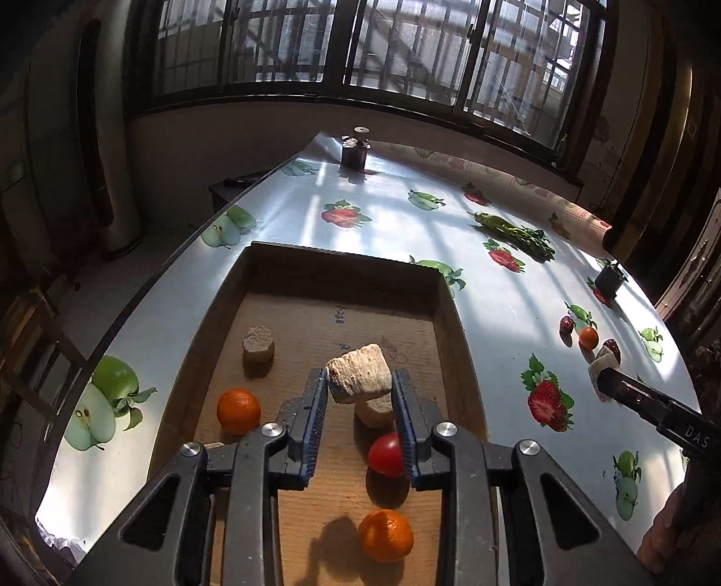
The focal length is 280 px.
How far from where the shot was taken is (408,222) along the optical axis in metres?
0.416

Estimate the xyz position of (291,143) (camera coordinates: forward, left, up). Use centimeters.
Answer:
(113.0, 32.0, 76.2)

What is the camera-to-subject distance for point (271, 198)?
0.392 meters

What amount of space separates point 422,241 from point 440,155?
1.194 ft

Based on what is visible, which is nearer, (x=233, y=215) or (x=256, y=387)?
(x=256, y=387)

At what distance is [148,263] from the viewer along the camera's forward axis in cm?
126.9

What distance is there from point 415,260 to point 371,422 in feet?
0.745

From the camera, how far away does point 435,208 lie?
1.575 ft

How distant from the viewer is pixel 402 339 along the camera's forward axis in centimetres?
24.9

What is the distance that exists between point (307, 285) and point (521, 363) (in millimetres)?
239

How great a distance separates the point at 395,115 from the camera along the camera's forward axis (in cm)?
99.9

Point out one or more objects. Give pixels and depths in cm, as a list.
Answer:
- red tomato [384, 455]: 14.8 cm
- beige corn-cob chunk [358, 379]: 10.9 cm
- open cardboard box [342, 275]: 27.7 cm

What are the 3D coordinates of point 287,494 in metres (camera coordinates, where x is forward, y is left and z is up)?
(0.141, 0.046, -0.121)

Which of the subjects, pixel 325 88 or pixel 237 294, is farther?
pixel 325 88

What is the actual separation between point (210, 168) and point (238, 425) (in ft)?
5.055

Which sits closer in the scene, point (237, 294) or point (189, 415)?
point (189, 415)

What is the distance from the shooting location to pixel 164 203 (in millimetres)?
1385

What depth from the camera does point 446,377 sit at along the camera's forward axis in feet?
0.730
